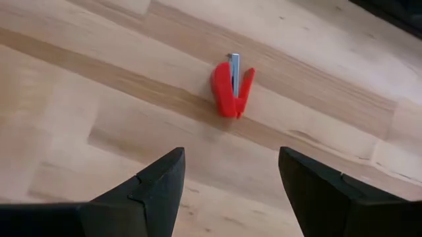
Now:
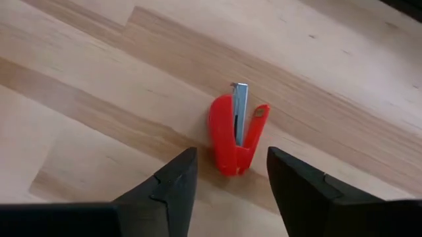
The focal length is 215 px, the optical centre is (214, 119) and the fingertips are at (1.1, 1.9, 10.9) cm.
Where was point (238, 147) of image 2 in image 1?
[235, 98]
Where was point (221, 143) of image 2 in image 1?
[223, 96]
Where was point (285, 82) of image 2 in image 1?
[265, 53]
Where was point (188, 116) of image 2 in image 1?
[197, 80]
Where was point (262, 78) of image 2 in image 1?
[248, 50]
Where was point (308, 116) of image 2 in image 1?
[283, 76]
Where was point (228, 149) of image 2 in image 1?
[228, 100]
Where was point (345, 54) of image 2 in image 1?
[305, 30]
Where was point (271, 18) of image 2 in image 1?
[252, 6]
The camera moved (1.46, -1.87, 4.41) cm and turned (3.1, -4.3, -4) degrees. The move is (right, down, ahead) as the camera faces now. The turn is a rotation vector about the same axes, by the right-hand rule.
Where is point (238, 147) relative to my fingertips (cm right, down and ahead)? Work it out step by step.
In image 1: (235, 98)
Lens distortion: small
Without the rotation = (235, 98) rotated by (-3.1, 4.3, 4) degrees = (252, 112)
Parallax in y = 112 - 147 = -35 px
Pixels from centre = 112 - 119 = -7 px
Depth = (focal length * move down - pixels from centre * move ahead) / parallax = (215 * (-1.87) - (-7) * 4.41) / (-35) = (-402.05 - (-30.87)) / (-35) = -371.18 / (-35) = 10.6 cm
Right of the camera = (x - centre x) * depth / focal length = (238 - 214) * 10.6 / 215 = 1.2 cm
Down from the camera = (y - centre y) * depth / focal length = (147 - 119) * 10.6 / 215 = 1.4 cm
Offset = (right, down, depth) - fingertips = (1.2, 1.4, 10.6) - (1.1, 1.9, 10.9) = (0.1, -0.5, -0.3) cm
Would the fingertips close on that exact spot? yes
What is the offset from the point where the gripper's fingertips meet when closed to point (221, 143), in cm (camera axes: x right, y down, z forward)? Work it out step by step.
In image 1: (223, 96)
Lens distortion: small
Without the rotation = (223, 96) rotated by (-3.1, 4.3, 4) degrees = (240, 109)
Parallax in y = 109 - 143 = -34 px
Pixels from centre = 109 - 119 = -10 px
Depth = (focal length * move down - pixels from centre * move ahead) / parallax = (215 * (-1.87) - (-10) * 4.41) / (-34) = (-402.05 - (-44.1)) / (-34) = -357.95 / (-34) = 10.5 cm
Right of the camera = (x - centre x) * depth / focal length = (221 - 214) * 10.5 / 215 = 0.3 cm
Down from the camera = (y - centre y) * depth / focal length = (143 - 119) * 10.5 / 215 = 1.2 cm
Offset = (right, down, depth) - fingertips = (0.3, 1.2, 10.5) - (1.1, 1.9, 10.9) = (-0.8, -0.7, -0.4) cm
Would the fingertips close on that exact spot? yes
